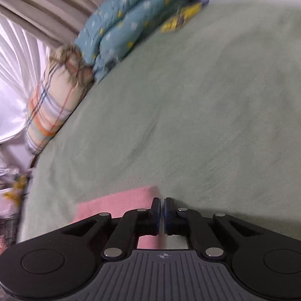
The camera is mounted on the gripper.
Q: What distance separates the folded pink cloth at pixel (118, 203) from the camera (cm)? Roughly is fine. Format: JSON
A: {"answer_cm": 17}
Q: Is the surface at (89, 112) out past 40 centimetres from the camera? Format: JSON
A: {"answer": true}
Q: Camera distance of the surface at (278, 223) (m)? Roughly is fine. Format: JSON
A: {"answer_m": 0.07}
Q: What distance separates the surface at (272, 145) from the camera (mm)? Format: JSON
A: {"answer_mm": 95}
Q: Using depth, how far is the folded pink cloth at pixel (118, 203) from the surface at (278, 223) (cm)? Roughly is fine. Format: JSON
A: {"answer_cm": 15}
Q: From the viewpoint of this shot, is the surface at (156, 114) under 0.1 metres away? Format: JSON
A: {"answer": false}
